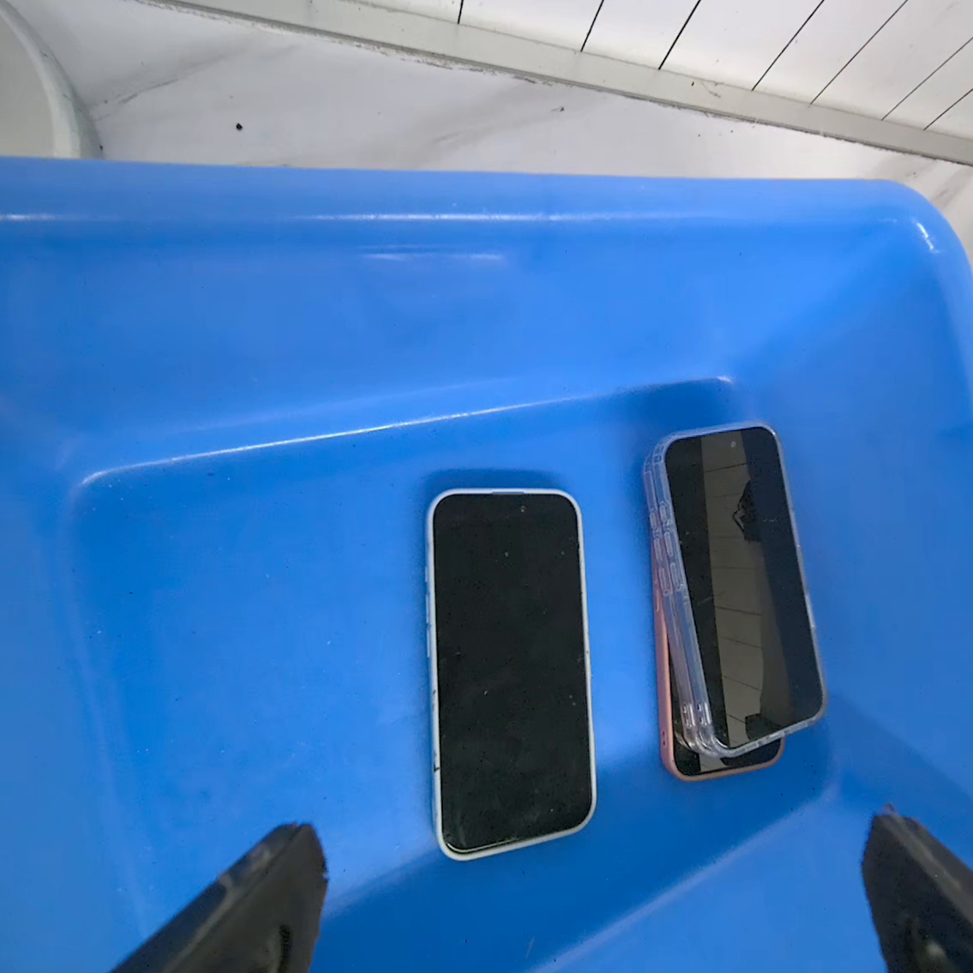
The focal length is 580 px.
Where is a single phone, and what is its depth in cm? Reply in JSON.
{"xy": [513, 671], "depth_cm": 26.8}
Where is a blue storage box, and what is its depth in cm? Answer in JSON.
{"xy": [350, 294], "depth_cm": 17.5}
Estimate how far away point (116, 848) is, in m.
0.207
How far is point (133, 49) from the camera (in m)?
0.242
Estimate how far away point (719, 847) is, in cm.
30.4
